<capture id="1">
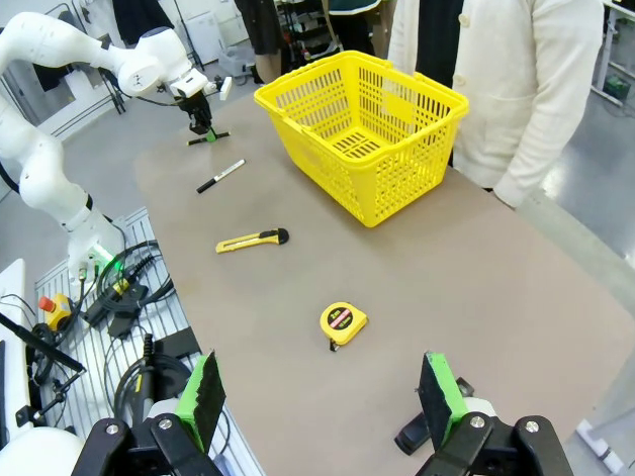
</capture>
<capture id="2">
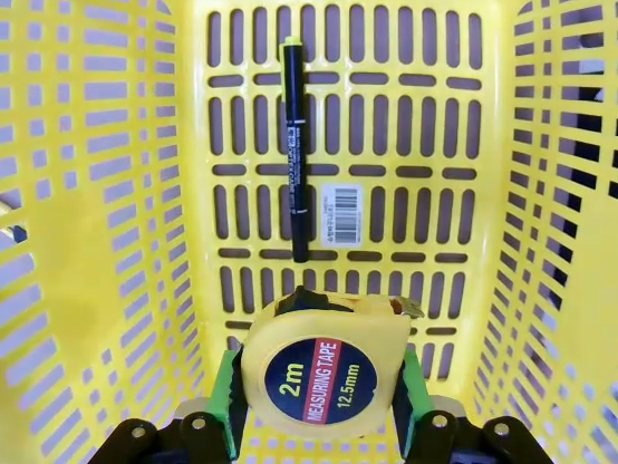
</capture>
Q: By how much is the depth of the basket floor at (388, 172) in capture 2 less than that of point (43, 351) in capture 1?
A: 31.6 cm
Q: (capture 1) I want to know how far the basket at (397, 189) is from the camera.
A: ~60.0 cm
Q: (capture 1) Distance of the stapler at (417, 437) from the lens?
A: ~40.7 cm
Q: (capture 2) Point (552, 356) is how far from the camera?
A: ~16.3 cm
